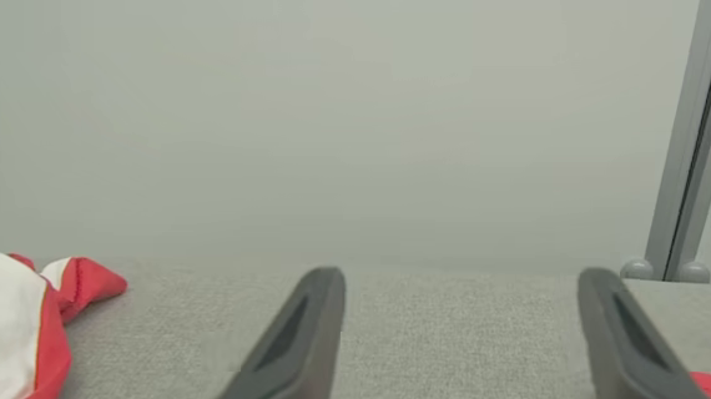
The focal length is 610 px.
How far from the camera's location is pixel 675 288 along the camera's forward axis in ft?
1.274

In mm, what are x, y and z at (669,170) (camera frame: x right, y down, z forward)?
(346, -35, 630)

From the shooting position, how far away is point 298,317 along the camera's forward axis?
0.313ft

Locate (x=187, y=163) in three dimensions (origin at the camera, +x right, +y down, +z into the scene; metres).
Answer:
(-0.181, -0.038, 0.733)

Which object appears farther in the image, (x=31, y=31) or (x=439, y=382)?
(x=31, y=31)

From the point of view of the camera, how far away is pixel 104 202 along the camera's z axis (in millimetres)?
771

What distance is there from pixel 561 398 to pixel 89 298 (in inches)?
10.81

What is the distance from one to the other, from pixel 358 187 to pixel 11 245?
432 millimetres

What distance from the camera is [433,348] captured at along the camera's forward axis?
32.7cm

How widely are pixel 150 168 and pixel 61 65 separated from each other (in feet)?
0.440

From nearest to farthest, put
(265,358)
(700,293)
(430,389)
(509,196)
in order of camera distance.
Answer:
(265,358), (430,389), (700,293), (509,196)

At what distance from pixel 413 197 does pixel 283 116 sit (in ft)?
0.537

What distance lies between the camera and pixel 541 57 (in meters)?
0.613

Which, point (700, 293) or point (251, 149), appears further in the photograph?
point (251, 149)

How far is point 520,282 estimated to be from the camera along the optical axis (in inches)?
16.00

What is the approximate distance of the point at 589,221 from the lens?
0.666 metres

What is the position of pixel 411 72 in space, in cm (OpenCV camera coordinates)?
(6.0, -13.1, 64.5)

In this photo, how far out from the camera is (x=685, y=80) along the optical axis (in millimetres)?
592

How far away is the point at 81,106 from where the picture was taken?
2.397 ft

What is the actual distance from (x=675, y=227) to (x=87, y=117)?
2.198ft

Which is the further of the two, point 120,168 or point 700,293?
point 120,168

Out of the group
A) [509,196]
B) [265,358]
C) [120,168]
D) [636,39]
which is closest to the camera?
[265,358]

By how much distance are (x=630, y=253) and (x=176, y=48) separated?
544 millimetres
